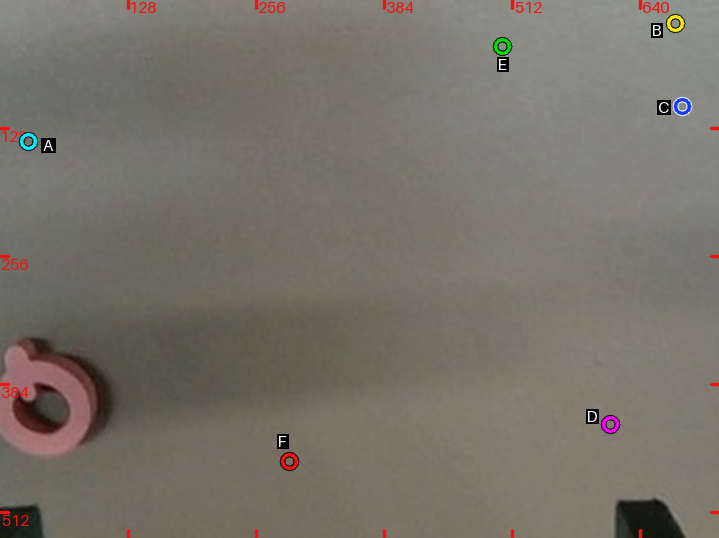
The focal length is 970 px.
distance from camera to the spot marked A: 30.9cm
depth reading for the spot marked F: 33.2cm
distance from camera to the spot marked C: 29.4cm
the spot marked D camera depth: 32.3cm
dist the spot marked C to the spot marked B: 2.6cm
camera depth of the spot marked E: 29.3cm
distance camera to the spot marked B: 28.8cm
